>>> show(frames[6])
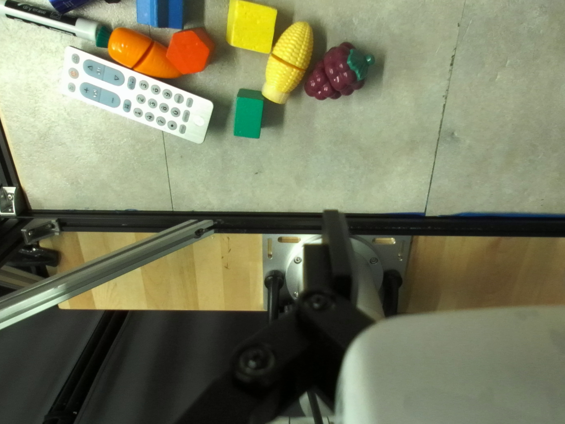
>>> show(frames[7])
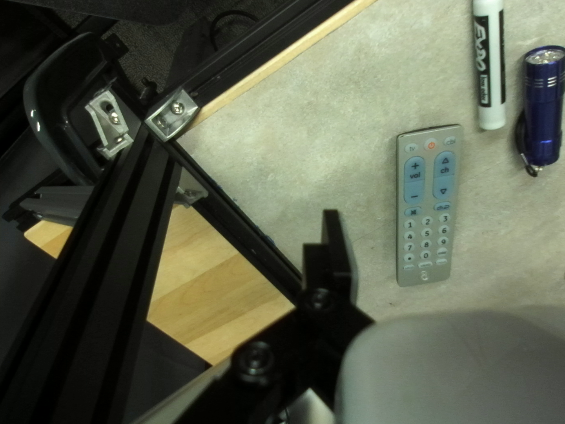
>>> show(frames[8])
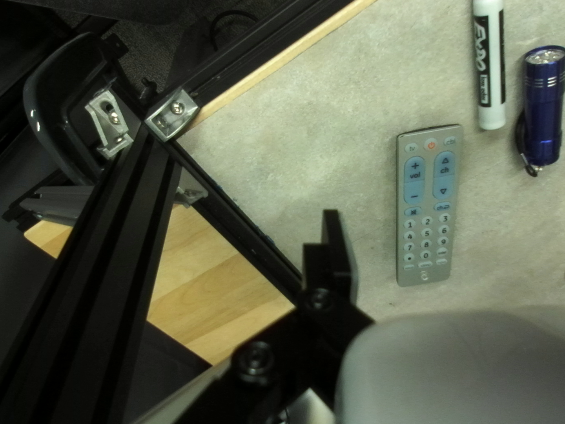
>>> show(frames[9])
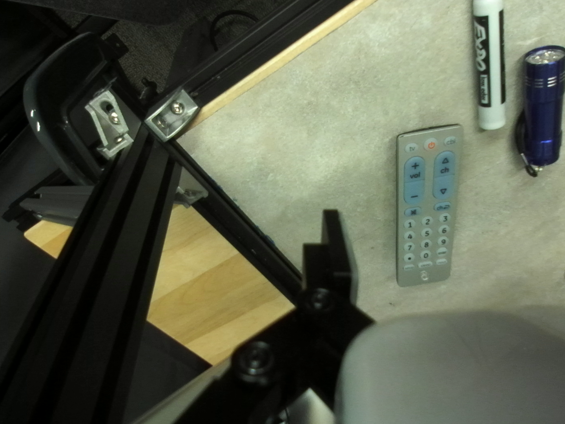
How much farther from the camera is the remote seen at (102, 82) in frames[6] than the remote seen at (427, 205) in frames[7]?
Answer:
8.1 cm
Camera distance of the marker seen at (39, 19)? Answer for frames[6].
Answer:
39.3 cm
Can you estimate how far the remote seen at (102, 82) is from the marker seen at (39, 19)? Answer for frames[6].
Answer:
7.5 cm
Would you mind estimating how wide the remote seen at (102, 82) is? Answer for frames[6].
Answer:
4.8 cm
